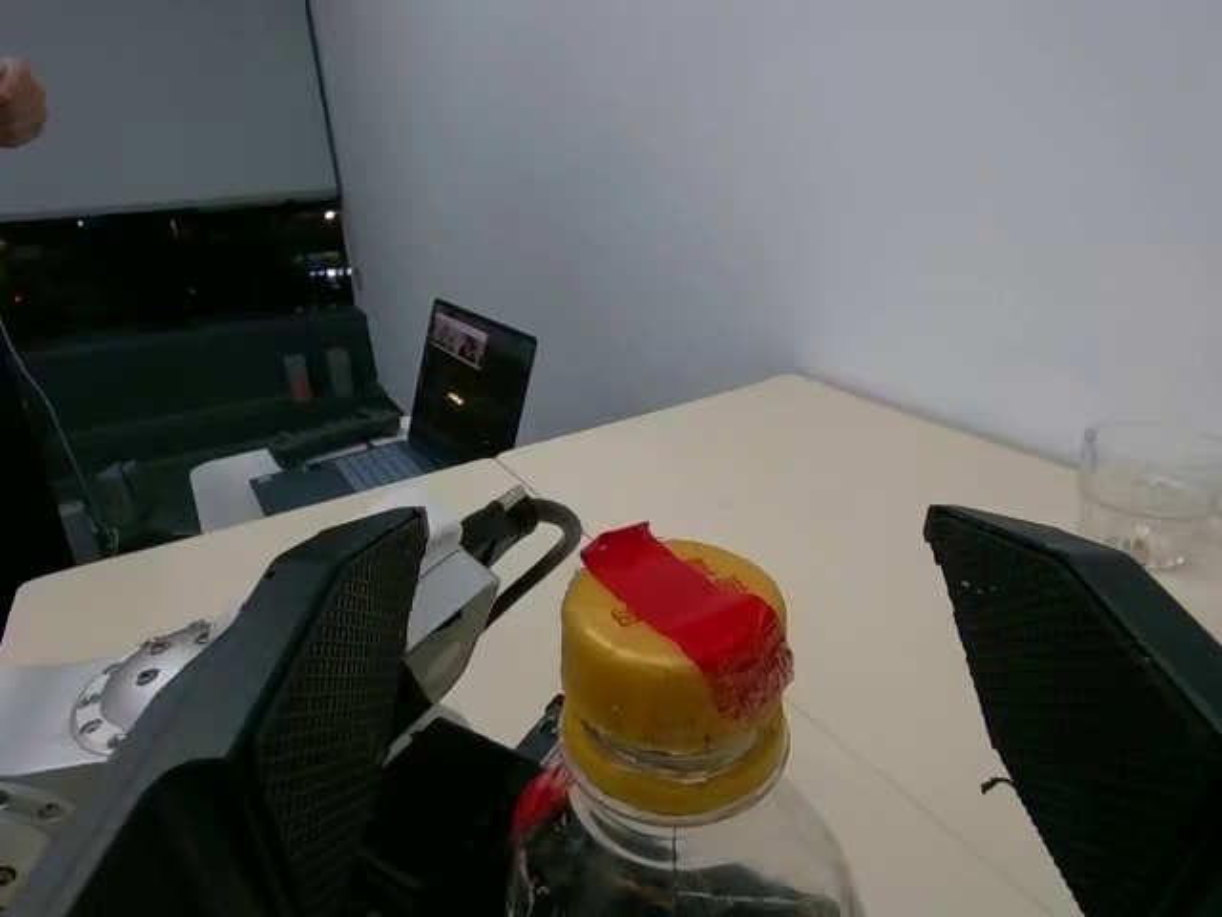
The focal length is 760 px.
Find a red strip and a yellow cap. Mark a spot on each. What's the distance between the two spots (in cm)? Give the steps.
Red strip: at (722, 629), depth ≈ 8.3 cm
Yellow cap: at (638, 696), depth ≈ 8.1 cm
Difference across the image ≈ 1.2 cm
Depth difference = 8.3 − 8.1 = 0.2 cm
Distance = √(difference across the image² + depth difference²) = √(1.2² + 0.2²) = 1.2 cm
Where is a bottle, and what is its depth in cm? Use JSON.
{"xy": [663, 810], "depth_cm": 8.9}
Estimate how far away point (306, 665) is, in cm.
6.5
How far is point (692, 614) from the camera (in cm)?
8.5
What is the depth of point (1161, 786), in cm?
6.1
